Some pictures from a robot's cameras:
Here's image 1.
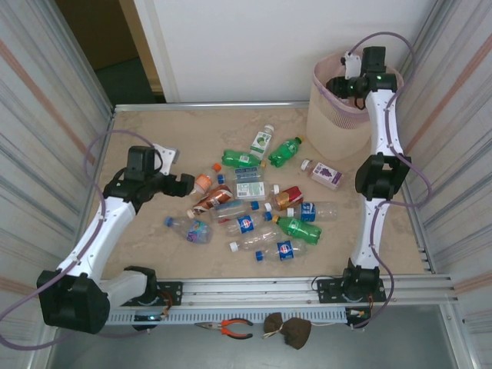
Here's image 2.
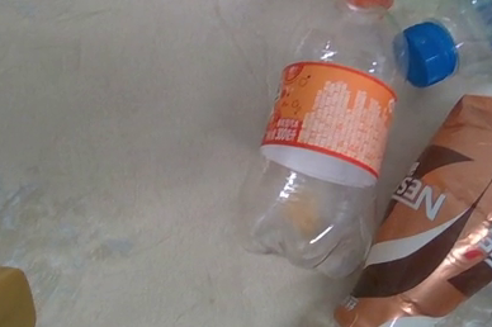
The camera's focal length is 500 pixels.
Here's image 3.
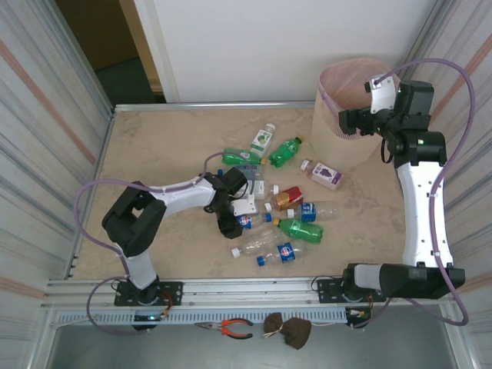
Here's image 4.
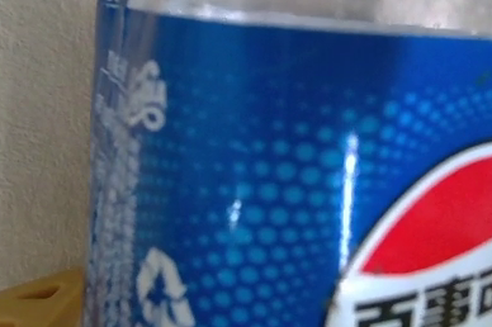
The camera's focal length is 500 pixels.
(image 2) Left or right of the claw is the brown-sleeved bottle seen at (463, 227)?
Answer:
Right.
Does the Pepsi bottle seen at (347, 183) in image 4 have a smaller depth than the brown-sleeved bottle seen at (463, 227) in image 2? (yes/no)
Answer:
Yes.
